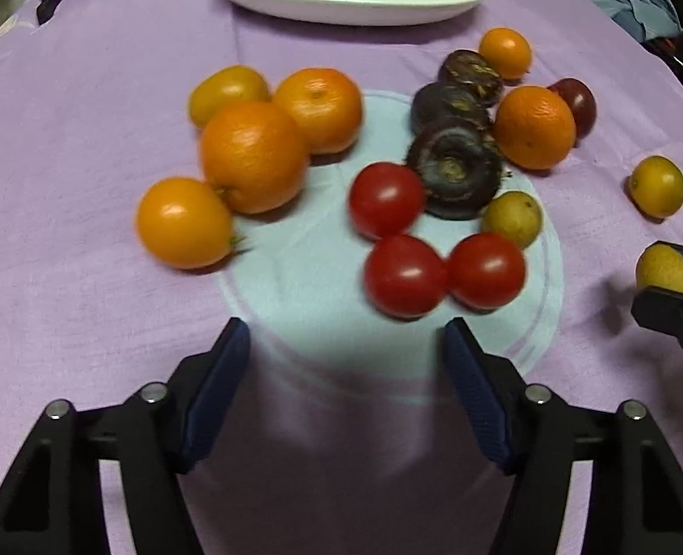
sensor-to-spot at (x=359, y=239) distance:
145 millimeters
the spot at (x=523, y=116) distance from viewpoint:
141 millimeters
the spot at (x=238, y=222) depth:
145 millimeters
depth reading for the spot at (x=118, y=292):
128 millimeters
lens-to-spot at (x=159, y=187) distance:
114 millimeters
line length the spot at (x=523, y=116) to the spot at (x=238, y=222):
140 millimeters
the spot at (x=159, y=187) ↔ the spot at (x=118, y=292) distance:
49 millimeters
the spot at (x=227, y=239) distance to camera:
125 millimeters
